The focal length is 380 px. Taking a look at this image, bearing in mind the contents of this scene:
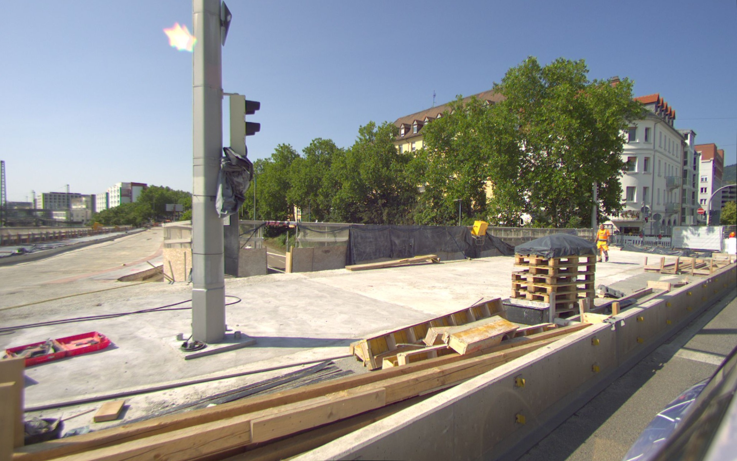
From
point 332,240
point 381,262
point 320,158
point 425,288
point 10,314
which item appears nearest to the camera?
point 10,314

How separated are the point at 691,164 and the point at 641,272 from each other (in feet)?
194

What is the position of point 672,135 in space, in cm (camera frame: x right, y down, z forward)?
(4090, -1157, 5040)

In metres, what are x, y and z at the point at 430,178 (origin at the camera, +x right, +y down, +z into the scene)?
(7.45, -5.12, 42.45)

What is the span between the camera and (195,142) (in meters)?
4.87

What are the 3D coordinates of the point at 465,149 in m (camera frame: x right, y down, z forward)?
(10.53, -7.64, 39.56)

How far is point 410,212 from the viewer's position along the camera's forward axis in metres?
47.5

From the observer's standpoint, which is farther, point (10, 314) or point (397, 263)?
point (397, 263)

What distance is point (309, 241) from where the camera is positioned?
12324 millimetres

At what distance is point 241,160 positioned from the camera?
15.9ft

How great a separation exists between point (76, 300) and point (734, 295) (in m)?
14.1

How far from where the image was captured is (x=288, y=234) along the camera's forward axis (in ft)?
39.9

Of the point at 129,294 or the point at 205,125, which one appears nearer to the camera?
the point at 205,125

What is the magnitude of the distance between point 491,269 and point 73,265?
1656cm

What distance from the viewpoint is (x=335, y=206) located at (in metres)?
54.4

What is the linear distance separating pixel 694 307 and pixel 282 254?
34.0 ft

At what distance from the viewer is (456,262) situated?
48.3 feet

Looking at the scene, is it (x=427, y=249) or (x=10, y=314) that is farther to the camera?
(x=427, y=249)

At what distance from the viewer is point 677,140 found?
5306 cm

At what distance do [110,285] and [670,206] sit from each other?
202 ft

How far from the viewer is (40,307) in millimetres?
6734

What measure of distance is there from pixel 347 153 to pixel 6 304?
48979mm

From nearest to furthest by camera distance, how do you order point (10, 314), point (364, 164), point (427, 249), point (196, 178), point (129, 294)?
point (196, 178), point (10, 314), point (129, 294), point (427, 249), point (364, 164)
